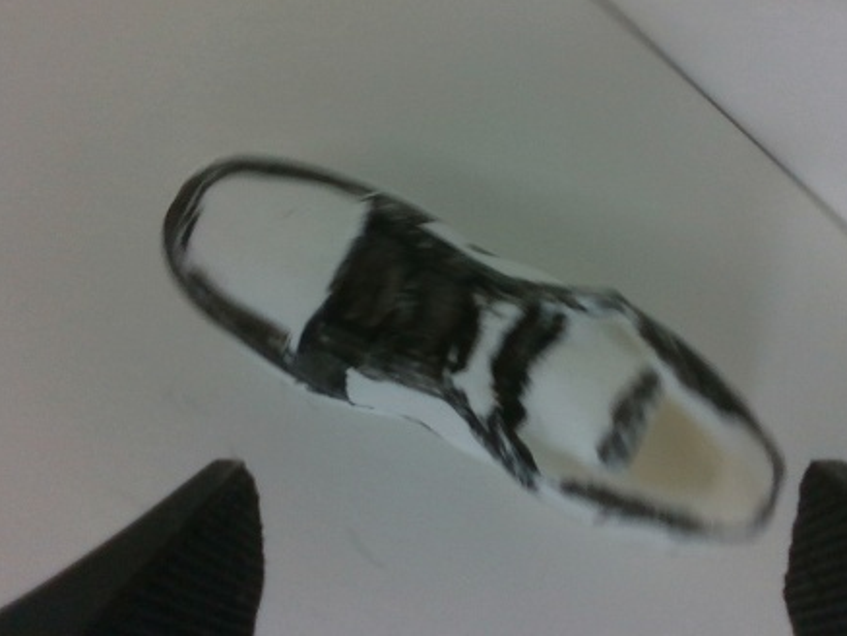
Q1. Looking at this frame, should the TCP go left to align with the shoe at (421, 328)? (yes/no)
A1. Yes.

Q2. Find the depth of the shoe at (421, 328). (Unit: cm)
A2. 20 cm.

